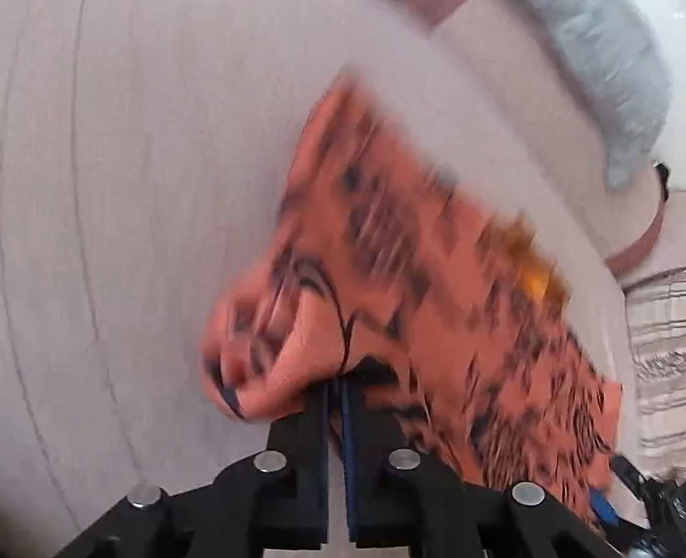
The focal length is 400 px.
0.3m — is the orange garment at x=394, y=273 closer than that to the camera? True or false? true
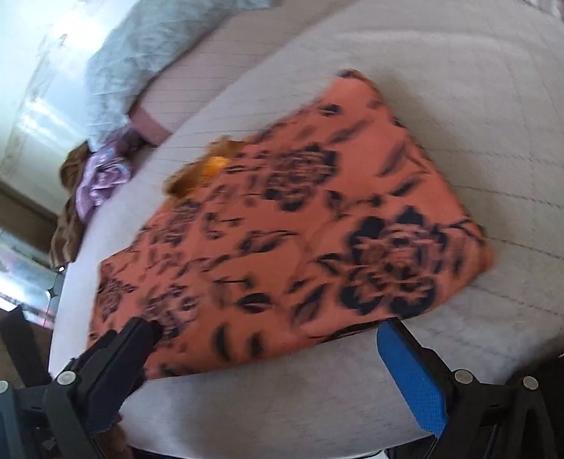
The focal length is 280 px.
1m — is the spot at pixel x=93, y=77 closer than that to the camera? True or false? true
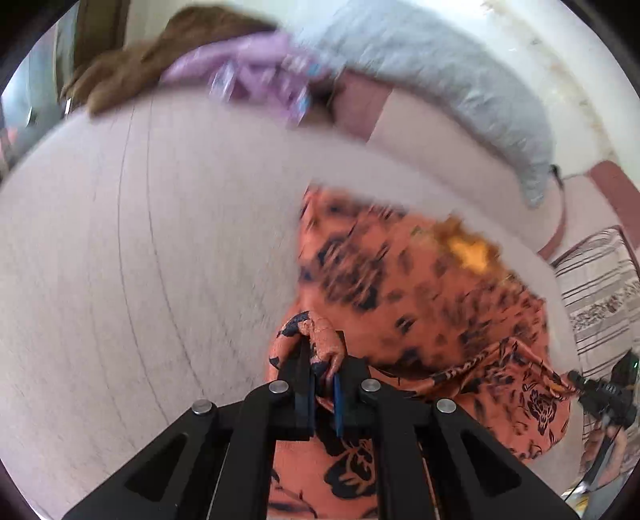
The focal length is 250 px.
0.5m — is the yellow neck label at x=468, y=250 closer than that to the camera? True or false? true
